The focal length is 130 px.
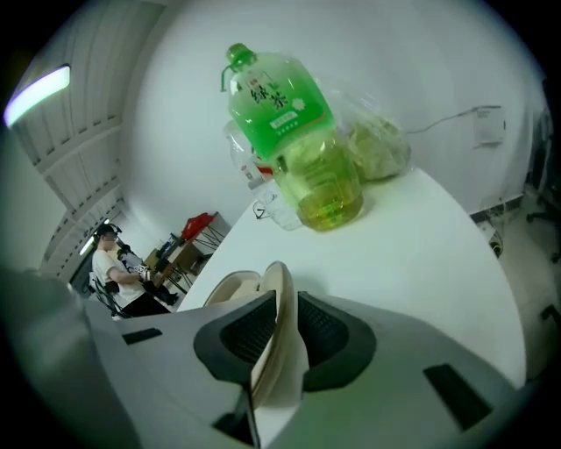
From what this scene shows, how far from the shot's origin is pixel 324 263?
172mm

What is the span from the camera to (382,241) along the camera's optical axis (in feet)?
0.463

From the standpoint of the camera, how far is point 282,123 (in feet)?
0.393

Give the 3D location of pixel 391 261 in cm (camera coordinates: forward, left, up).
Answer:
(11.8, -11.9, -3.9)

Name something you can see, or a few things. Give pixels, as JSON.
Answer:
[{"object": "lid", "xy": [285, 307]}]

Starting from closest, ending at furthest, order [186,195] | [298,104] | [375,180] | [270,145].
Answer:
[298,104] < [270,145] < [375,180] < [186,195]

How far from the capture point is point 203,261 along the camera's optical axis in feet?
8.599

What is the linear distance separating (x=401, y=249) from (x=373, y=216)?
0.071 meters

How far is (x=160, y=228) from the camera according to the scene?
96.02 inches

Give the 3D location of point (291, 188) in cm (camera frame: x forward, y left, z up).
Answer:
(18.2, -1.3, 5.4)

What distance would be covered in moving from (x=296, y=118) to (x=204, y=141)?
1221mm

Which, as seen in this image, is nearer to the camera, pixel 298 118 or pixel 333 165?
pixel 298 118

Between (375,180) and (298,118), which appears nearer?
(298,118)

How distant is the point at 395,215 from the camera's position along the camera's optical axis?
0.152 metres

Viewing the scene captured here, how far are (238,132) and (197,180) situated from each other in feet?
4.546

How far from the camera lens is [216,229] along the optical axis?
175.3 centimetres

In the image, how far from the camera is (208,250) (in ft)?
7.772

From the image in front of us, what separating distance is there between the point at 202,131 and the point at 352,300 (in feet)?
4.466
